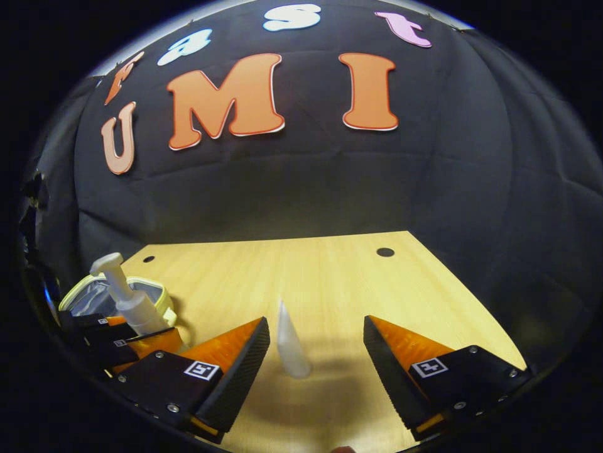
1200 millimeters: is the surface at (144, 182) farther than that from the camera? Nope.
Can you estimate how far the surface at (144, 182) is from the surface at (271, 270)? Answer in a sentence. The Euclidean distance from the surface at (271, 270) to the surface at (144, 182) measures 57.6 centimeters.
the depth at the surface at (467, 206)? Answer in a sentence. The distance from the camera to the surface at (467, 206) is 52.0 centimeters.
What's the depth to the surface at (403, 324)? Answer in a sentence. The camera is separated from the surface at (403, 324) by 29.2 centimeters.
